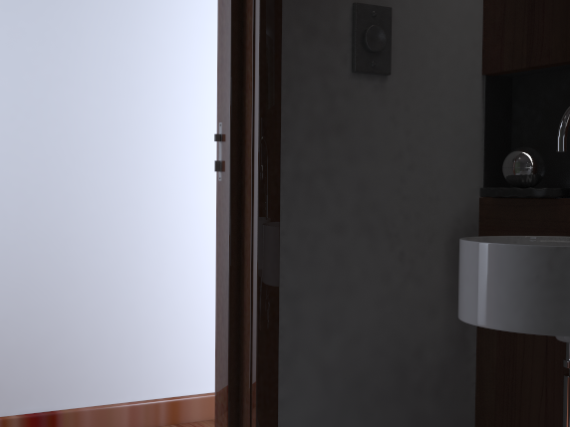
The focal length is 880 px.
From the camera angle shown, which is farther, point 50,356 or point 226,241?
point 50,356

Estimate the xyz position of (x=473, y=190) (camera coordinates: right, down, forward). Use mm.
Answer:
(492, -59, 2319)

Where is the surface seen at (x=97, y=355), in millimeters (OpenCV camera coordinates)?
(-739, 560, 3448)

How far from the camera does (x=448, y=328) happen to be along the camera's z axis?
229 cm

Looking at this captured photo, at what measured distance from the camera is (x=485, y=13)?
91.0 inches

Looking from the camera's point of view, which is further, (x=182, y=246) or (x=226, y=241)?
(x=182, y=246)

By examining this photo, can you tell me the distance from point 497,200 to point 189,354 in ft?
5.85

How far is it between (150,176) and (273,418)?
172 cm

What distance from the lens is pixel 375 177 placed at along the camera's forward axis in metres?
2.16

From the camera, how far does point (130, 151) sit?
3499mm

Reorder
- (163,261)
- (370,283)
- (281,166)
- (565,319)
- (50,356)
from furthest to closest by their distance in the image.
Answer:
1. (163,261)
2. (50,356)
3. (370,283)
4. (281,166)
5. (565,319)

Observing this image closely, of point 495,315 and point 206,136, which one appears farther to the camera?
point 206,136

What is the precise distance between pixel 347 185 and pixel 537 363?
0.64m

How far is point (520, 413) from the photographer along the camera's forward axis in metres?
2.20

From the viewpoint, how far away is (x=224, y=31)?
2.06 meters

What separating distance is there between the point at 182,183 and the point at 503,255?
6.94 ft

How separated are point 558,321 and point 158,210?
86.4 inches

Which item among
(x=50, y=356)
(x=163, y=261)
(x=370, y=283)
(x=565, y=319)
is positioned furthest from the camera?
(x=163, y=261)

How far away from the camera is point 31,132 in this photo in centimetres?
330

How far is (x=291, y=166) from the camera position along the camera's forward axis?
6.67 feet

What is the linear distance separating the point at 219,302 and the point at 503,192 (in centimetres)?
72

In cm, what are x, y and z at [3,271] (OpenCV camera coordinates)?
(-105, 21, 326)

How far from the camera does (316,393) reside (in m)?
2.08
